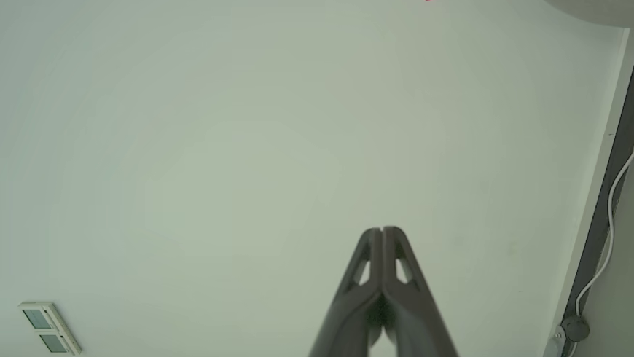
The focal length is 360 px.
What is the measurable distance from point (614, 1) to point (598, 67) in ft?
1.228

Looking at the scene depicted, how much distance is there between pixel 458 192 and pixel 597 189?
248mm

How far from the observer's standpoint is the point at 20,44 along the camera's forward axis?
574 mm

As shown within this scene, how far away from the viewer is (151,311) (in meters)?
0.768

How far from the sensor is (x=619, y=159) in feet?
1.777

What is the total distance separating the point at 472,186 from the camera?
61.0cm

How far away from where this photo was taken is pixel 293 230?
67.0cm

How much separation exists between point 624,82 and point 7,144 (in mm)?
982

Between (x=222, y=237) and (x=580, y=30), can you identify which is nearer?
(x=580, y=30)

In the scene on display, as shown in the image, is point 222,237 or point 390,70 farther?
point 222,237

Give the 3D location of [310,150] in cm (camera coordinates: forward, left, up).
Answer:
(60.7, 0.8, 4.6)

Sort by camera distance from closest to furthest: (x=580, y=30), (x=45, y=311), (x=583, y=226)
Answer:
(x=580, y=30) < (x=583, y=226) < (x=45, y=311)

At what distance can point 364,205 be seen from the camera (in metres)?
0.647

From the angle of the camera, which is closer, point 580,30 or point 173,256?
point 580,30

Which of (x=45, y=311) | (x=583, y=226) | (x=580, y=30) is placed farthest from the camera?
(x=45, y=311)

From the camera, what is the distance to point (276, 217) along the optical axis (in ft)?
2.166

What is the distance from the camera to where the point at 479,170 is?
1.959ft

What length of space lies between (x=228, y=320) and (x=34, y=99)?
508mm

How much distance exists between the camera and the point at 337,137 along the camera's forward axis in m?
0.596

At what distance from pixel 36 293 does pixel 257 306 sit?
44.0 centimetres

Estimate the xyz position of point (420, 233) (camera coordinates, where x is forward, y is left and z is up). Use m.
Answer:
(0.660, -0.198, -0.104)

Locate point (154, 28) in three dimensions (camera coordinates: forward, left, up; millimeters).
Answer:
(548, 222, 207)

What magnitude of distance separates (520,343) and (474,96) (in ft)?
1.929
